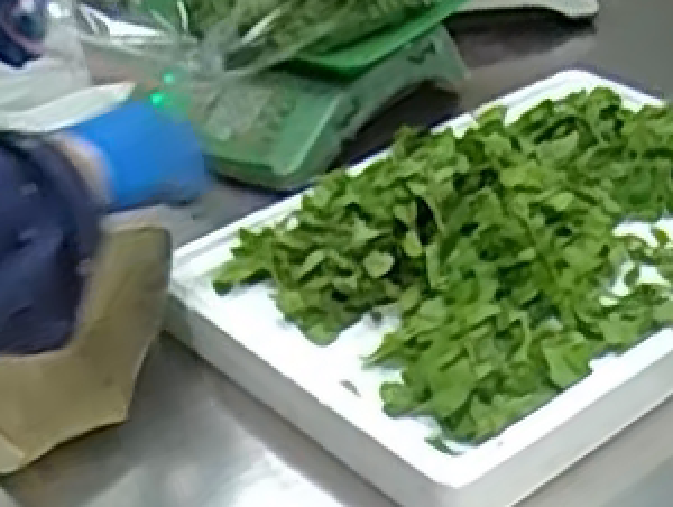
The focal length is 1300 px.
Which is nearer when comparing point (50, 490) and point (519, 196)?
point (50, 490)

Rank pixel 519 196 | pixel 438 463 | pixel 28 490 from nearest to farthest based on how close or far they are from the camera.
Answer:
pixel 438 463
pixel 28 490
pixel 519 196

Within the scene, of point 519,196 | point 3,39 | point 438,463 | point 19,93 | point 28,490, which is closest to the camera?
point 438,463

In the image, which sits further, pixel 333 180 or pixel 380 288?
pixel 333 180

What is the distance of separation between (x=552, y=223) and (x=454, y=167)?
0.093 m

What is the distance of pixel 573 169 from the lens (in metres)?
1.151

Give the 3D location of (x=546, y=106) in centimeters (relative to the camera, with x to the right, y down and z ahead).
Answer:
(20.0, -14.0, 124.1)

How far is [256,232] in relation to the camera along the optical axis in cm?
108.6

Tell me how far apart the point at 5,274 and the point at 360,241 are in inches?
13.12

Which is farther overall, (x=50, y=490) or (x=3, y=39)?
(x=3, y=39)

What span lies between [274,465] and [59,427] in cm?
17.4

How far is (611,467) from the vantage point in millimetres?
918

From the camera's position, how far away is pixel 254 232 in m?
1.088

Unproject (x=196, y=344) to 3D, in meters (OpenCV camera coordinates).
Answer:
(-0.107, 0.070, 1.004)

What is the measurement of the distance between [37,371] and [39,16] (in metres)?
0.327

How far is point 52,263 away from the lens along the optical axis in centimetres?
78.0

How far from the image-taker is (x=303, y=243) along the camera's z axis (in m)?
1.061

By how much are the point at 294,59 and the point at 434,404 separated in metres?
0.438

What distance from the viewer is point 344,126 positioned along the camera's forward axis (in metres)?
1.251

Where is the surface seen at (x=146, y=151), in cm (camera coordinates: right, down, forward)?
(-12.9, -6.9, 91.3)

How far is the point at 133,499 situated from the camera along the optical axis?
1.064 m

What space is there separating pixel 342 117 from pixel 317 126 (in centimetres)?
2.7

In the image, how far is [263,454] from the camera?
934 mm
